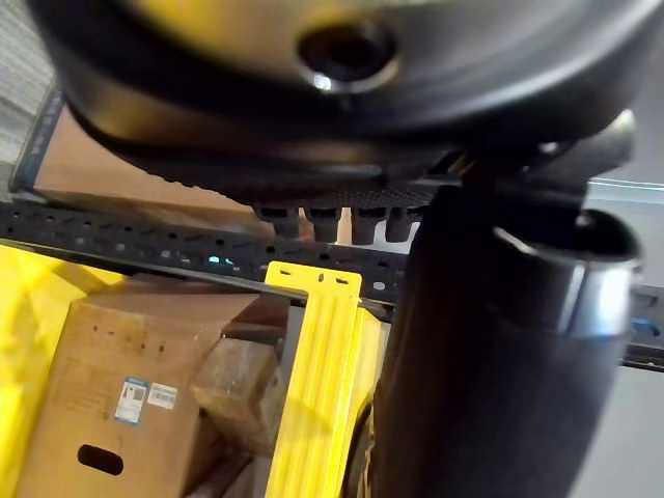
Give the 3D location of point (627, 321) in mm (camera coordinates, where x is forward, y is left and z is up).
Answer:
(41, -37, -7)

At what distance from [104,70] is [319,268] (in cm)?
26.5

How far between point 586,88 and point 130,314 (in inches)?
25.95

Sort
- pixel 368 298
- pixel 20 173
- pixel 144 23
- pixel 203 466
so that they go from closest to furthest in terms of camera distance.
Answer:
pixel 144 23
pixel 368 298
pixel 203 466
pixel 20 173

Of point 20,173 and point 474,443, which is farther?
point 20,173

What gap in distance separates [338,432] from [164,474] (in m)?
0.40

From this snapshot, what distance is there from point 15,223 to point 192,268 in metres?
0.29

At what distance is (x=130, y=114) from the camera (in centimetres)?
4.5

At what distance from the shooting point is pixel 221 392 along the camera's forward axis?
455 millimetres

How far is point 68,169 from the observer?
0.61 m

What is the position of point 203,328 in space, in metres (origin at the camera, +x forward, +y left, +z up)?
(0.518, 0.232, -0.101)

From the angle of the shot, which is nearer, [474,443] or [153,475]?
[474,443]

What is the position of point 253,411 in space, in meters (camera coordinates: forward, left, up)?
(0.446, 0.128, -0.205)

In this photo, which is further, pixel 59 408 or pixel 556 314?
pixel 59 408

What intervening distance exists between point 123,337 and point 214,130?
63.5cm

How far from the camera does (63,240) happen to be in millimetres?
383

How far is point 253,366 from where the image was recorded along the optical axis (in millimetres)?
463

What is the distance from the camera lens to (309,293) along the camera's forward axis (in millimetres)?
297

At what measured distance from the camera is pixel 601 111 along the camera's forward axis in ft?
0.15

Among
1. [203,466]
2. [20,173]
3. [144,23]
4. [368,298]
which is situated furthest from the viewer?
[20,173]

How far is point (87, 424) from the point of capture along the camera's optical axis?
20.93 inches

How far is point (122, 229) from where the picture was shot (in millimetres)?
363

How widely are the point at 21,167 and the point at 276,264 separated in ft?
2.44
